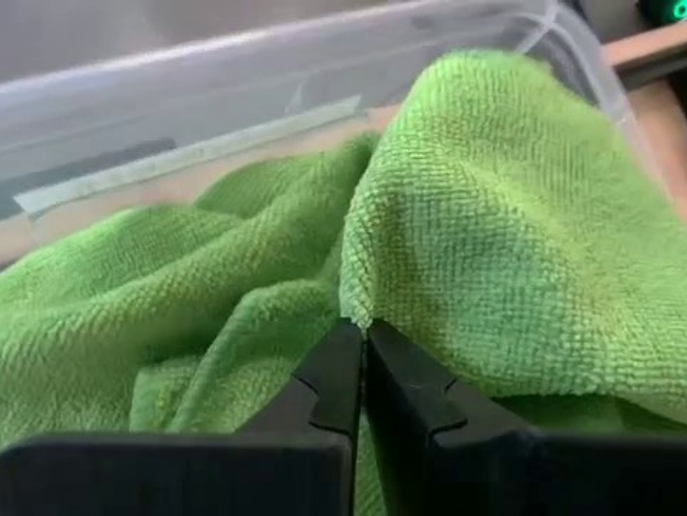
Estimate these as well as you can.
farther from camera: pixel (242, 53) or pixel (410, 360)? pixel (242, 53)
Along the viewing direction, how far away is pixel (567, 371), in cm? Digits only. 10.1
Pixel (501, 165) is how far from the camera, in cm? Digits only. 12.0
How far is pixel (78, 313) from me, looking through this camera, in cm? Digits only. 11.6
